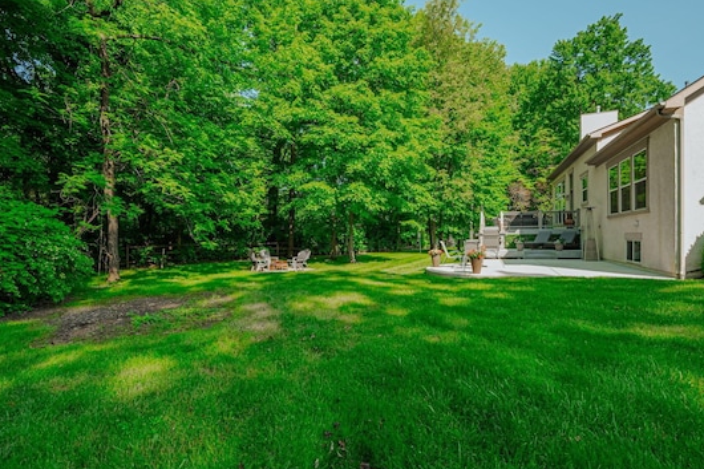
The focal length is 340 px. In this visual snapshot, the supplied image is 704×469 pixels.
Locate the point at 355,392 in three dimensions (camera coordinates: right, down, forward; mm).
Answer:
(26, 1282, 2715)

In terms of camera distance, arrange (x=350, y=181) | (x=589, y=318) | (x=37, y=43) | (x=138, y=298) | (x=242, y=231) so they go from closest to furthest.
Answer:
(x=589, y=318) < (x=138, y=298) < (x=37, y=43) < (x=350, y=181) < (x=242, y=231)

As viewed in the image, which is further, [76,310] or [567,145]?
[567,145]

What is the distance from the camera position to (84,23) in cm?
876

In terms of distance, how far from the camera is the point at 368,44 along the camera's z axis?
54.7 feet

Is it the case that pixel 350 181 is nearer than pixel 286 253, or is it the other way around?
pixel 350 181

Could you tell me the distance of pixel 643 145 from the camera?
33.6 ft

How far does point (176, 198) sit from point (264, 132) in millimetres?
8839

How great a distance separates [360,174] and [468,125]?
29.3ft

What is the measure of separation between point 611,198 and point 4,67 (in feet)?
66.9

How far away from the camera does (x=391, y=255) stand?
23373 mm

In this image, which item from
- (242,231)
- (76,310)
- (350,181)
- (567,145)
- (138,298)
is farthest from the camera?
(567,145)

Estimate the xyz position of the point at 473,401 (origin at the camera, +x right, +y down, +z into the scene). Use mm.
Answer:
(889, 1228, 2458)

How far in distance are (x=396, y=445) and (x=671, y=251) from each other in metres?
10.2

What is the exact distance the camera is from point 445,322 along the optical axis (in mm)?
4649

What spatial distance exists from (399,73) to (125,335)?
16840mm

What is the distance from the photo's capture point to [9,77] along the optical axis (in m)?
9.93

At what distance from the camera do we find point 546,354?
3334 millimetres

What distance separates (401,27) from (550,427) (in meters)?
19.4

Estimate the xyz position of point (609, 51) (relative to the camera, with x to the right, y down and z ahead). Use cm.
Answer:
(2380, -1696, 3151)

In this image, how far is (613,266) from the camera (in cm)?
1117

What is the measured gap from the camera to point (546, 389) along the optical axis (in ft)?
8.37

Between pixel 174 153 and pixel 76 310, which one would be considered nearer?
pixel 76 310
